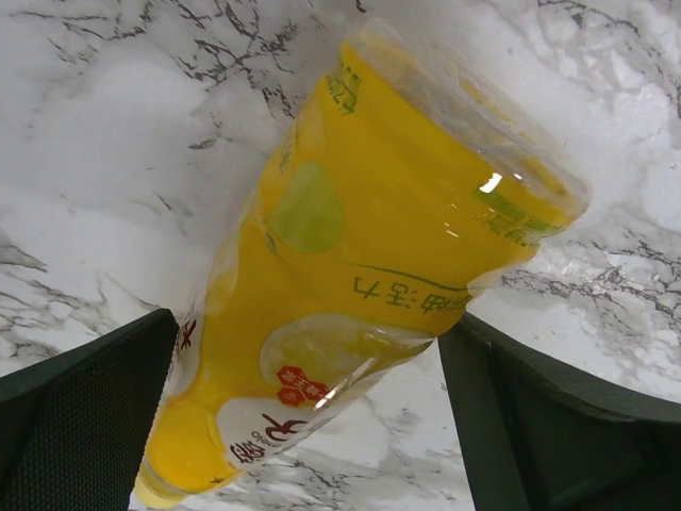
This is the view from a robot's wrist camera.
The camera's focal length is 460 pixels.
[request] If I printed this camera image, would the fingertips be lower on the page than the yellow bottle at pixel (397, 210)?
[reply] yes
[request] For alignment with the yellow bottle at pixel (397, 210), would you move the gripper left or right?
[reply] right
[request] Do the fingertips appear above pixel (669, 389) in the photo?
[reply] yes
